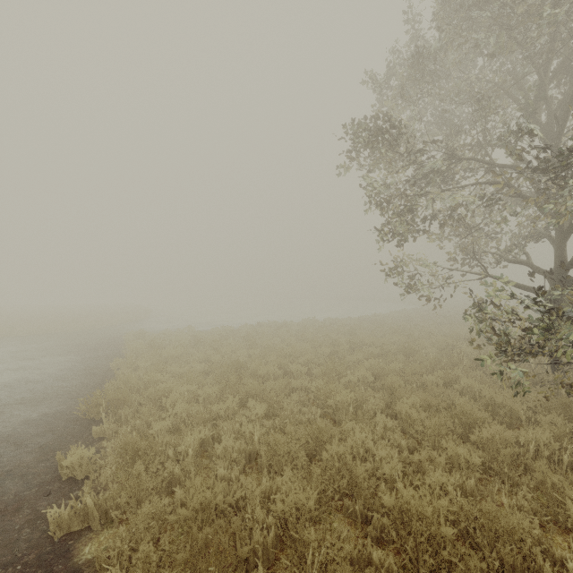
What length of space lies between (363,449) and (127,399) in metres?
5.15

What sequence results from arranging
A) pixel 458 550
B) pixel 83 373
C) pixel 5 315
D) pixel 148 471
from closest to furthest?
pixel 458 550 → pixel 148 471 → pixel 83 373 → pixel 5 315

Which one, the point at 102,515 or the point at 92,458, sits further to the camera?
the point at 92,458

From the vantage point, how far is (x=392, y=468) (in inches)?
155

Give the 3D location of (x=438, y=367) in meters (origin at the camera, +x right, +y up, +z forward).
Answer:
(4.59, -2.45, 8.66)

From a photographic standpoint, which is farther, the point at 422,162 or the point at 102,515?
the point at 422,162

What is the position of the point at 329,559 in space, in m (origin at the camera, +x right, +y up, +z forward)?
(0.36, -2.32, 2.44)

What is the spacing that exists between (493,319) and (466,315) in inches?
25.4

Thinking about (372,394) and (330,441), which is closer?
(330,441)

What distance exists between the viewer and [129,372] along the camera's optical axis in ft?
28.3

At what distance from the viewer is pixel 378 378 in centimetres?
844

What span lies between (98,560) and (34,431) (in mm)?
4512

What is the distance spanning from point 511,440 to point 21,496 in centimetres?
720

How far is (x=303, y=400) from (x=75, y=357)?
11081 millimetres

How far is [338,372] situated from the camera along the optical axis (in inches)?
324

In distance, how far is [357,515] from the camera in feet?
11.3

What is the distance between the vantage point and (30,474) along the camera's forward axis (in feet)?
14.8

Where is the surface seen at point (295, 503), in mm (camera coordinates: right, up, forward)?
(110, -2544, 3357)

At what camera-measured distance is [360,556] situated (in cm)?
289

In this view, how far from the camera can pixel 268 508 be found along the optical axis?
342 cm

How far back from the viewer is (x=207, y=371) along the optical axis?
925 cm

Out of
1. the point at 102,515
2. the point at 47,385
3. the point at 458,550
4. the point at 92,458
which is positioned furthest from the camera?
the point at 47,385

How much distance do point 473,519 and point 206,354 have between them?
9.12 meters
